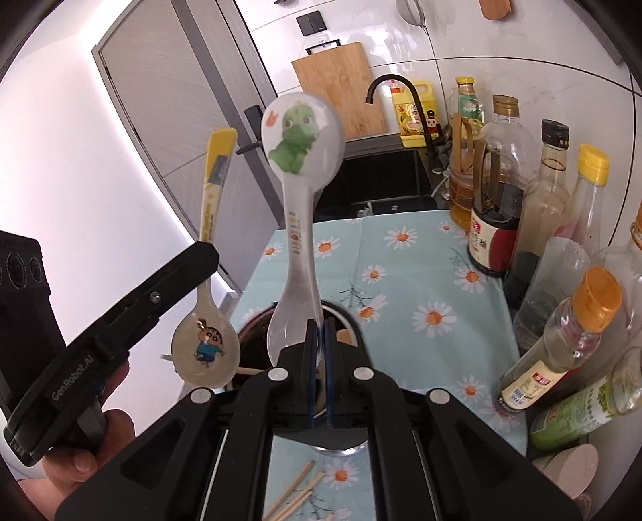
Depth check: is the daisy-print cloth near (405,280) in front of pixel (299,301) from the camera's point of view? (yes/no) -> no
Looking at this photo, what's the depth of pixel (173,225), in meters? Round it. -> approximately 1.39 meters
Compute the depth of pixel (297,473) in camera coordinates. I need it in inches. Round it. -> approximately 8 inches
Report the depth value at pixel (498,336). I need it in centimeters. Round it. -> approximately 25 centimeters
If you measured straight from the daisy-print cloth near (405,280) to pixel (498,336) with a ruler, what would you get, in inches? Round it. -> approximately 7 inches
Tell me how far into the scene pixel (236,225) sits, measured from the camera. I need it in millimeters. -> approximately 1356 millimeters
